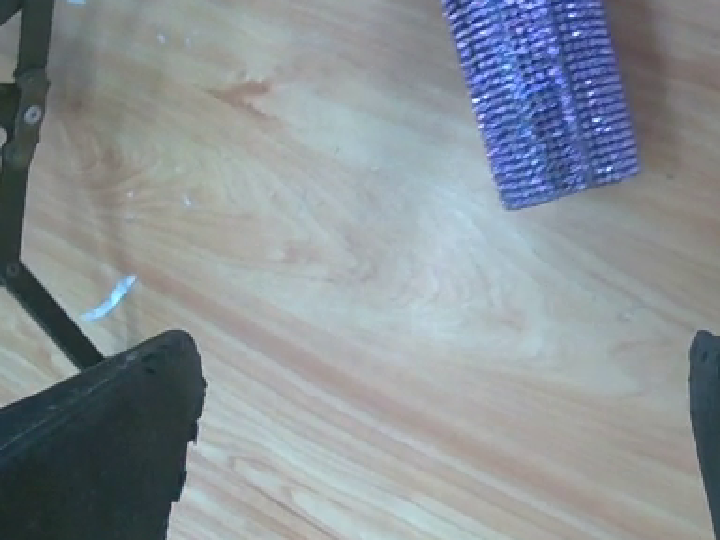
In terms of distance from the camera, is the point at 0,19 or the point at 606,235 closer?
the point at 606,235

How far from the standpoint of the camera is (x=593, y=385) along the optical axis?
226mm

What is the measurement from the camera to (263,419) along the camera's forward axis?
0.290 metres

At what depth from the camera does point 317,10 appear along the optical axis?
0.242 m

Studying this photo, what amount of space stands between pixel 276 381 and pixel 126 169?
0.091m

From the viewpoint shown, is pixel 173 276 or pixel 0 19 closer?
pixel 0 19

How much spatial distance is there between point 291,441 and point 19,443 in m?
0.193

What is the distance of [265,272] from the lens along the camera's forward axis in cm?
27.4

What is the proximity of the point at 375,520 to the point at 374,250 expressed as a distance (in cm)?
9.4

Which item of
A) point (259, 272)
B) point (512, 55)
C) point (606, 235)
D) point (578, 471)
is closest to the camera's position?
point (512, 55)

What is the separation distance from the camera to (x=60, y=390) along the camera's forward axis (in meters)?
0.118

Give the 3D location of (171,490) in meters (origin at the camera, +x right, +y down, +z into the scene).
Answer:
(-0.031, 0.037, 0.143)

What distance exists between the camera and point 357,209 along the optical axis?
251 millimetres

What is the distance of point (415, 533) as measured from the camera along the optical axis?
0.270 metres

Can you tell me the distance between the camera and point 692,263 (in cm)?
20.5

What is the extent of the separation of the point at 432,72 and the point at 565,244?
6.2 cm

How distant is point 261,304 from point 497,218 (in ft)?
0.299

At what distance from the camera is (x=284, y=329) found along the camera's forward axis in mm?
276

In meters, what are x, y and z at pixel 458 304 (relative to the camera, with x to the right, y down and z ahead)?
(0.030, 0.010, 0.242)

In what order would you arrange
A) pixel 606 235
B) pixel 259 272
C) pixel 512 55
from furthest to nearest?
1. pixel 259 272
2. pixel 606 235
3. pixel 512 55

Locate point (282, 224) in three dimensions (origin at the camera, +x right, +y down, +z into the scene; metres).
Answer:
(-0.024, -0.015, 0.267)

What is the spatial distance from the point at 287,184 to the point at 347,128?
2.9 centimetres

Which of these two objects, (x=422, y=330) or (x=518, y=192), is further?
(x=422, y=330)
